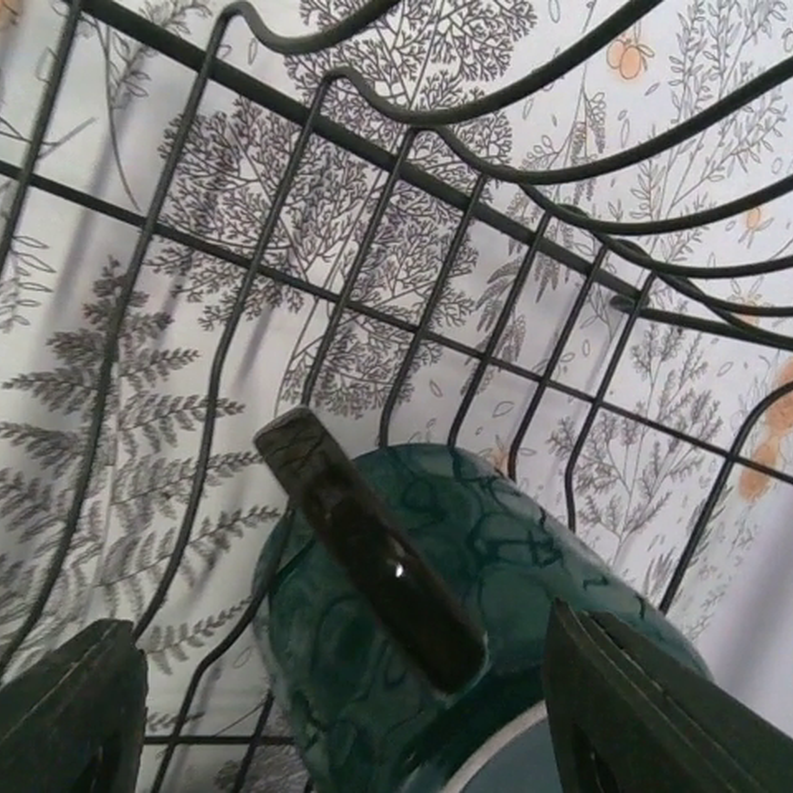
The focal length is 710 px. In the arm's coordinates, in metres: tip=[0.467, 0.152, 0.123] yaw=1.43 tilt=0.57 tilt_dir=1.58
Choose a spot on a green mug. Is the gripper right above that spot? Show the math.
Green mug: pixel (417, 569)
Where the gripper would land: (134, 405)
Gap right in the image ≈ 0.023 m
Gap up in the image ≈ -0.006 m
Image right, in the arm's axes = (cos(yaw), sin(yaw)) = (cos(1.43), sin(1.43)) = (0.140, 0.990)
Image up, in the arm's axes = (-sin(yaw), cos(yaw)) = (-0.990, 0.140)
Move = gap right × image right + gap up × image up = 0.023 × (0.140, 0.990) + (-0.006) × (-0.990, 0.140) = (0.009, 0.022) m
Goal = tip + move = (0.467, 0.152) + (0.009, 0.022) = (0.476, 0.174) m
Length of the move = √(0.009² + 0.022²) = 0.024 m
Lined up (within 0.02 m)? 0.024 ≥ 0.02, so no
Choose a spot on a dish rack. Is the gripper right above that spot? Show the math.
Dish rack: pixel (314, 123)
Where the gripper would land: (134, 405)
Gap right in the image ≈ 0.044 m
Gap up in the image ≈ 0.068 m
Image right, in the arm's axes = (cos(yaw), sin(yaw)) = (cos(1.43), sin(1.43)) = (0.140, 0.990)
Image up, in the arm's axes = (-sin(yaw), cos(yaw)) = (-0.990, 0.140)
Move = gap right × image right + gap up × image up = 0.044 × (0.140, 0.990) + 0.068 × (-0.990, 0.140) = (-0.061, 0.053) m
Goal = tip + move = (0.467, 0.152) + (-0.061, 0.053) = (0.406, 0.205) m
Length of the move = √((-0.061)² + 0.053²) = 0.081 m
Lined up (within 0.02 m)? 0.081 ≥ 0.02, so no
